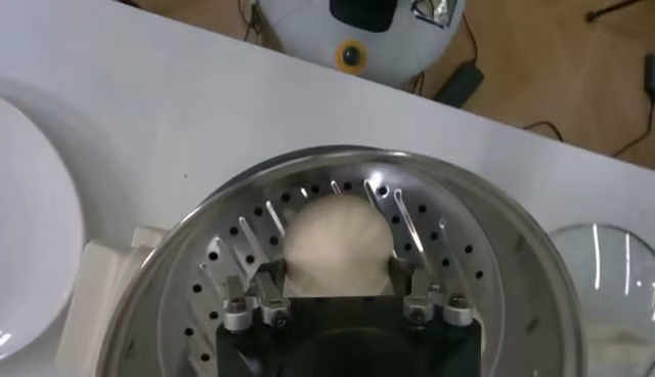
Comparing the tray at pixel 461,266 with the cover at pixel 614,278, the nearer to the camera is the tray.
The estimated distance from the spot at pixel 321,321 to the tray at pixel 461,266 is 16.8 centimetres.
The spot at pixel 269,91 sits 38.3 centimetres from the camera.
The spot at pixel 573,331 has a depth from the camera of 22.4 centimetres.
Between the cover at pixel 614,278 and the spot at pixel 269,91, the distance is 51.4 centimetres.
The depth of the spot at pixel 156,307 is 23.3 centimetres.
